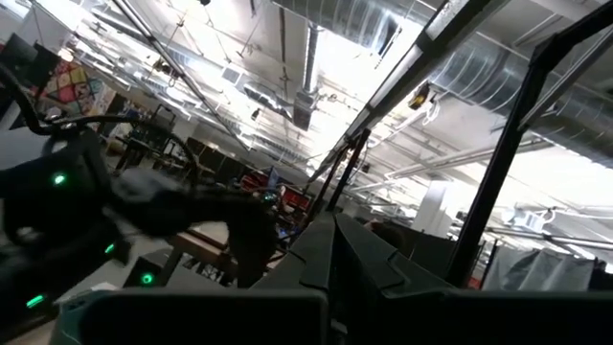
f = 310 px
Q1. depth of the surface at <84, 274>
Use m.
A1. 0.256

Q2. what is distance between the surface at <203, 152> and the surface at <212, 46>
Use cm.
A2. 181.8

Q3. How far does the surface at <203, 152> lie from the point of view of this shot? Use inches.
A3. 216.0

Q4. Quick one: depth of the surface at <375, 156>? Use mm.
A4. 5329

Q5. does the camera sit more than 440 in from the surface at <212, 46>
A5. No.

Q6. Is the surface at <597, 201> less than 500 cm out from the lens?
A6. Yes.

